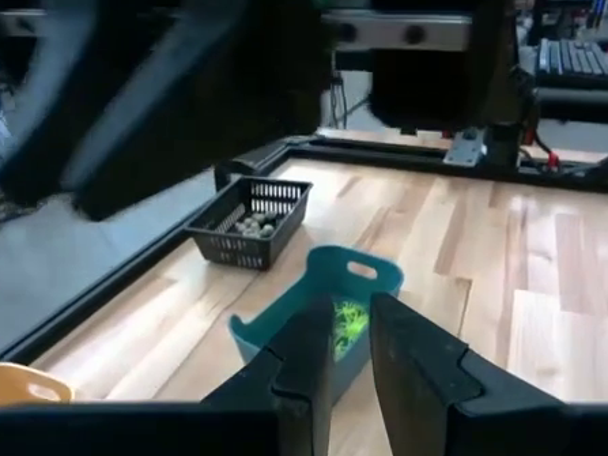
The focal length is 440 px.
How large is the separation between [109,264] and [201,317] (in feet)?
5.90

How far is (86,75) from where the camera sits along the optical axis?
11.7 cm

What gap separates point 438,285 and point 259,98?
15.40 inches

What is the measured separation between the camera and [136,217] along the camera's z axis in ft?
8.14

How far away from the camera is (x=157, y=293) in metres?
0.49

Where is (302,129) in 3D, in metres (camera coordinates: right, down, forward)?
(0.000, -0.031, 0.141)

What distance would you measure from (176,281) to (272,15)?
1.432 feet

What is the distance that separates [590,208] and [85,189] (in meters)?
0.67

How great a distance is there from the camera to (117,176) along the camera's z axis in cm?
9.5

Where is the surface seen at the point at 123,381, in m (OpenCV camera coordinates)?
(-0.158, 0.134, 0.383)

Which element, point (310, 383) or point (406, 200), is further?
point (406, 200)

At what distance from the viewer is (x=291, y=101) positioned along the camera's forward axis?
13.2cm

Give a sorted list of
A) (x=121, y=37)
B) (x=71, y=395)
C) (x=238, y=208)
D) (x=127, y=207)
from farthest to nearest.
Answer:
(x=238, y=208) → (x=71, y=395) → (x=121, y=37) → (x=127, y=207)

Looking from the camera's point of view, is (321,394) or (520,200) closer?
(321,394)

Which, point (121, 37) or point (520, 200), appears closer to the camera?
point (121, 37)

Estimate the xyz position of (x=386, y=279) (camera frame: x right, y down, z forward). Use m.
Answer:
(0.079, 0.049, 0.416)

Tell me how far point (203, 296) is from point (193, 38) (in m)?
0.40

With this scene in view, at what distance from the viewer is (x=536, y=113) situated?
2.090 ft

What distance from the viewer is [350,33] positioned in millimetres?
127

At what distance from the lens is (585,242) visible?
527 mm

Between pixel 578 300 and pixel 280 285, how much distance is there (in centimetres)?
31.0

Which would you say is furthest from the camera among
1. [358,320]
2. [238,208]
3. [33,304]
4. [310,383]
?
[33,304]

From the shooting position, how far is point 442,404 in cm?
6.2
